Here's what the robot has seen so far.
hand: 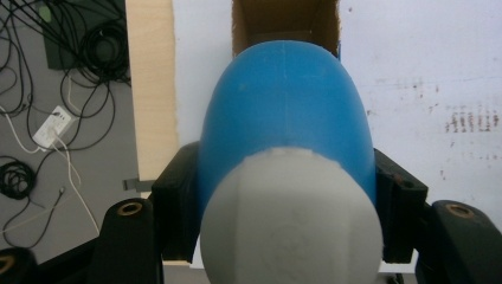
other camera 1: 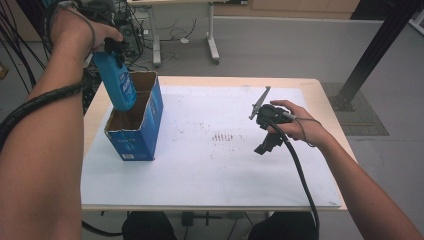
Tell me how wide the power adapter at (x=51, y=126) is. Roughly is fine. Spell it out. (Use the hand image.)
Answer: ten centimetres
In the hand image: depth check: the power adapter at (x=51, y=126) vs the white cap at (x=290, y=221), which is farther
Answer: the power adapter
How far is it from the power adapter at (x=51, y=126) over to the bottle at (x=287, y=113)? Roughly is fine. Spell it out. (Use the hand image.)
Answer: one hundred forty-five centimetres
